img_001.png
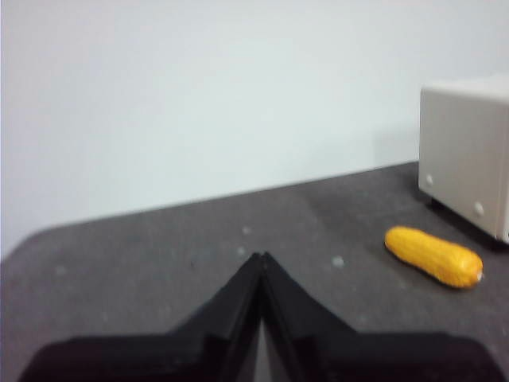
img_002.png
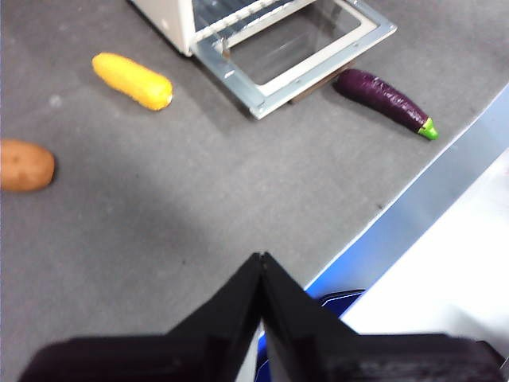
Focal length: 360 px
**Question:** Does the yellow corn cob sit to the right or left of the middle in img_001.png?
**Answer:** right

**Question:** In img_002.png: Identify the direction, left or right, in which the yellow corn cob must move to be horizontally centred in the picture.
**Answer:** right

